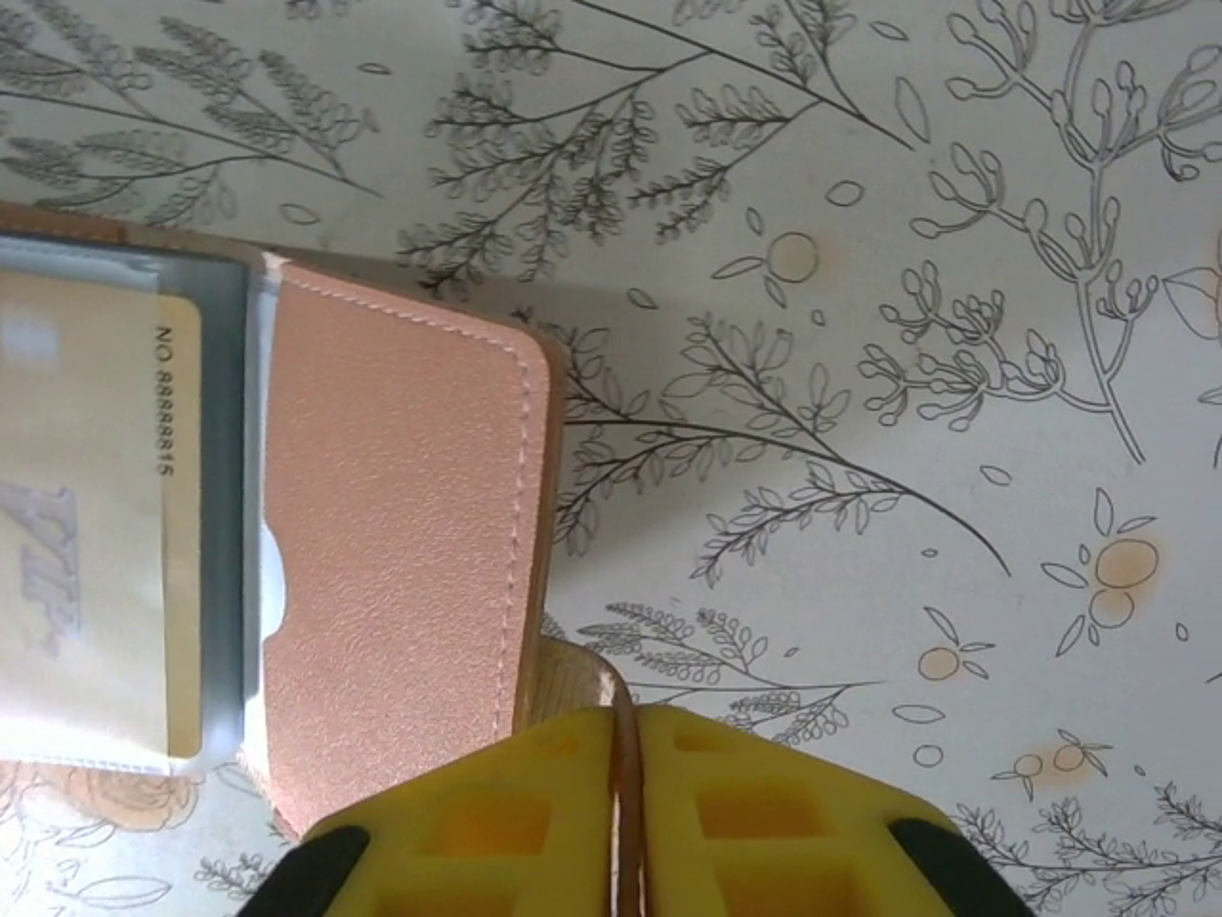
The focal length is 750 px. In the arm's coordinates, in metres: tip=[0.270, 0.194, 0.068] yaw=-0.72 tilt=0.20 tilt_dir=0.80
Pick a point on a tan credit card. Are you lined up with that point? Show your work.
Tan credit card: at (176, 342)
Spot straight below the gripper: (618, 571)
Error right in the picture ≈ -0.067 m
Error up in the picture ≈ 0.048 m
Picture right, in the arm's axes = (cos(yaw), sin(yaw)) = (cos(-0.72), sin(-0.72)) = (0.752, -0.659)
Picture up, in the arm's axes = (-sin(yaw), cos(yaw)) = (0.659, 0.752)
Move = error right × picture right + error up × picture up = -0.067 × (0.752, -0.659) + 0.048 × (0.659, 0.752) = (-0.019, 0.080) m
Goal = tip + move = (0.270, 0.194) + (-0.019, 0.080) = (0.251, 0.274) m
Distance to move = √((-0.019)² + 0.080²) = 0.082 m
Lined up (within 0.02 m)? 0.082 ≥ 0.02, so no
